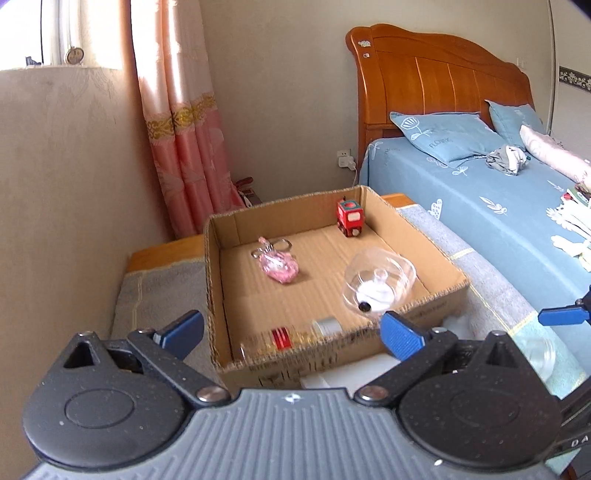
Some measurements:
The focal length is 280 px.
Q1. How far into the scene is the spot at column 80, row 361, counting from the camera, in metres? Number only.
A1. 0.070

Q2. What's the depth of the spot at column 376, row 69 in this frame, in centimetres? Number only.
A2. 110.8

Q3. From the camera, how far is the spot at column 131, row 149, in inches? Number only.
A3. 20.9

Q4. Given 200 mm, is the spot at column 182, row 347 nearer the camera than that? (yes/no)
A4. yes

